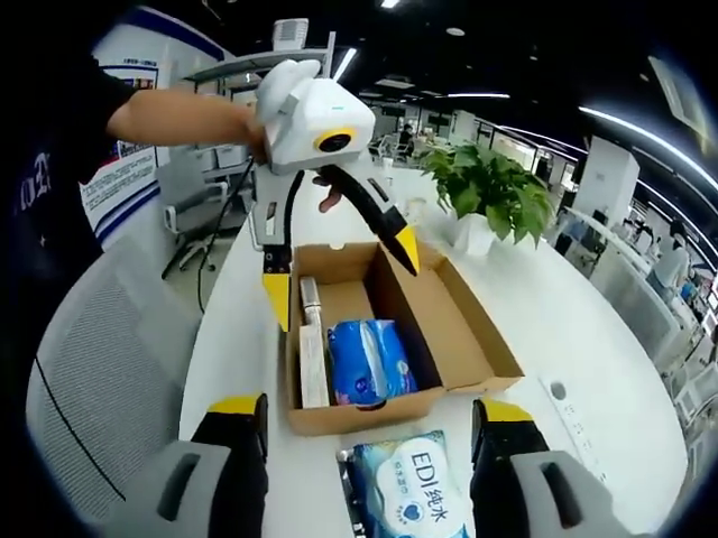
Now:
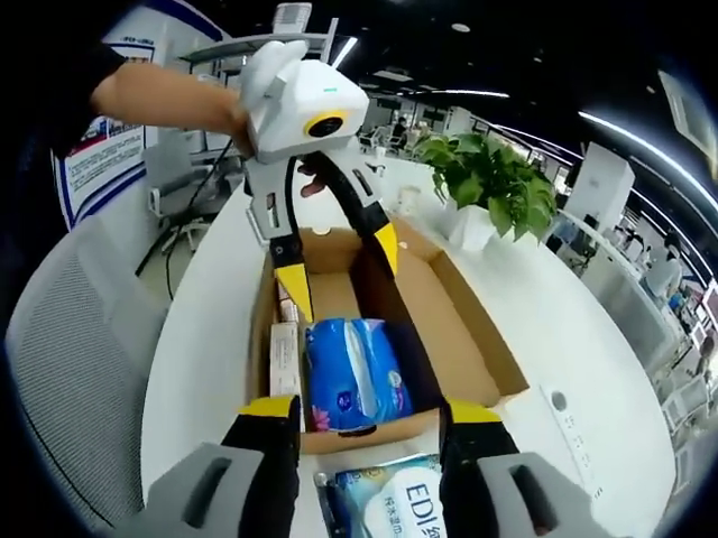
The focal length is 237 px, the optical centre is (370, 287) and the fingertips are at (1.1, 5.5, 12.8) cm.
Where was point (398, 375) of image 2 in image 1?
[405, 364]
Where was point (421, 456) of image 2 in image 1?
[426, 433]
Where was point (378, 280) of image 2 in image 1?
[389, 286]
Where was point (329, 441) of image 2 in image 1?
[348, 414]
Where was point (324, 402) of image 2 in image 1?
[345, 387]
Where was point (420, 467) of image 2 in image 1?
[423, 439]
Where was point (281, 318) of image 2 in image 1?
[305, 322]
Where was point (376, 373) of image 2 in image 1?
[387, 363]
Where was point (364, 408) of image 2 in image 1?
[377, 390]
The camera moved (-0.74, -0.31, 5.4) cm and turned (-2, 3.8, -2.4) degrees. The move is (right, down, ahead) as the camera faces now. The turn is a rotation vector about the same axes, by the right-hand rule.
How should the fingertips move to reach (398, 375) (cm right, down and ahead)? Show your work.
Match in image 1: (405, 364)
Lens distortion: small
Corrected for the turn = (405, 364) rotated by (2, -3.8, 2.4) degrees = (386, 355)
Disparity in y = 355 - 375 = -20 px
Pixels from centre = 355 - 287 = 68 px
Depth = (focal length × move down - pixels from centre × move ahead) / disparity = (237 × (-0.31) - 68 × 5.4) / (-20) = (-73.47 - 367.2) / (-20) = -440.67 / (-20) = 22.0 cm
Right of the camera ≈ 2.8 cm
Down from the camera ≈ 8.6 cm
Offset = (right, down, depth) - fingertips = (2.8, 8.6, 22.0) - (1.1, 5.5, 12.8) = (1.7, 3.1, 9.2) cm
Is that point where the fingertips would close? no
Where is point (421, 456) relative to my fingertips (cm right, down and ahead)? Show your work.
Match in image 1: (426, 433)
Lens distortion: too large to triangulate
Estimated depth ≈ 17.3 cm
Right of the camera ≈ 4.7 cm
Down from the camera ≈ 15.5 cm
Offset = (right, down, depth) - fingertips = (4.7, 15.5, 17.3) - (1.1, 5.5, 12.8) = (3.6, 10.0, 4.5) cm
Is that point where the fingertips would close? no
